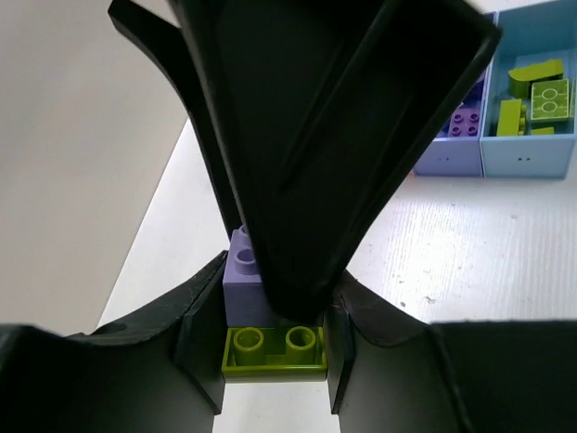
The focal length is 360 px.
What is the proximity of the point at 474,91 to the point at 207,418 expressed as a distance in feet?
1.48

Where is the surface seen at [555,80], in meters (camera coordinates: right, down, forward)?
(0.280, -0.143, 0.377)

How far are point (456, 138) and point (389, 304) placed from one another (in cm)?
31.2

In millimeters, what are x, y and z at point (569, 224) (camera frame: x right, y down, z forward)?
(268, 8, 341)

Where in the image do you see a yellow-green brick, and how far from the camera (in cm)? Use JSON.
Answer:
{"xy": [275, 352], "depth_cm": 11.6}

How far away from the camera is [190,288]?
0.10 m

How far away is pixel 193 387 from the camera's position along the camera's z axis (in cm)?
8.4

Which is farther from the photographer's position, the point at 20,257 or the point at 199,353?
the point at 20,257

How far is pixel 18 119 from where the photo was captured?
489mm

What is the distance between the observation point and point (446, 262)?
381mm

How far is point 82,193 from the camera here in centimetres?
56.8

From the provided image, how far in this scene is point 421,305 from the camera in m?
0.38

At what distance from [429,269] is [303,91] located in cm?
34.7

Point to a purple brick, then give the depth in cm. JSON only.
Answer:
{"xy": [244, 278], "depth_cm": 11.2}

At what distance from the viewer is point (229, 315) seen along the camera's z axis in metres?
0.12

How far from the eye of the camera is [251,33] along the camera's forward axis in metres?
0.08

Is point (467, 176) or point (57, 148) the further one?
point (57, 148)

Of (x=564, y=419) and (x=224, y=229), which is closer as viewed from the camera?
(x=564, y=419)

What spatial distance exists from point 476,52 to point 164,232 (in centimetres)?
60.1
